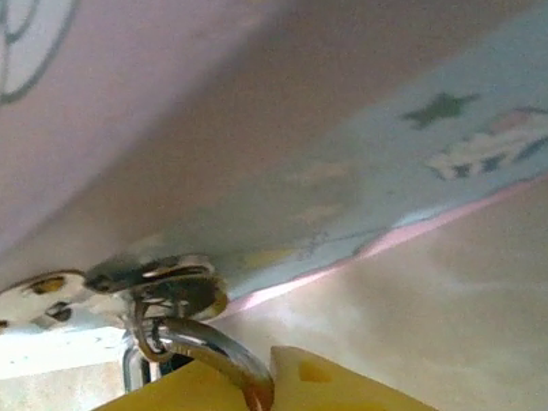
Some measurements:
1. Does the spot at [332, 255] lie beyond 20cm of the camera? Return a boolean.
False
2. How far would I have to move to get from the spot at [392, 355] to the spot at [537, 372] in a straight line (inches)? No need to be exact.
About 1in
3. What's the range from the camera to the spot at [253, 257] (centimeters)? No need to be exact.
About 8cm
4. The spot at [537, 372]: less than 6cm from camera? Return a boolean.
False
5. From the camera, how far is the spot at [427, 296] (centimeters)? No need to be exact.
About 10cm
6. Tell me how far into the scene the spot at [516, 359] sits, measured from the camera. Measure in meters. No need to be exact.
About 0.09m
